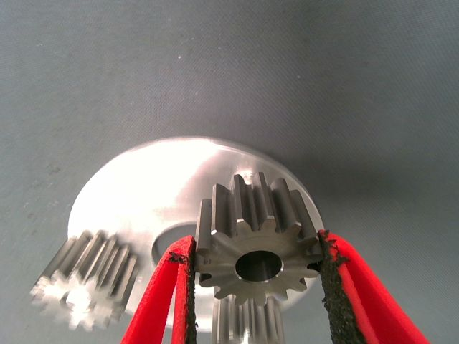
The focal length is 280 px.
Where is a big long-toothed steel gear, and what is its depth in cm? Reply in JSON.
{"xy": [257, 245], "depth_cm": 8.3}
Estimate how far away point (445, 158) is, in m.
0.131
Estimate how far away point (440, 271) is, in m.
0.173
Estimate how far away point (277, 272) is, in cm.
9.0
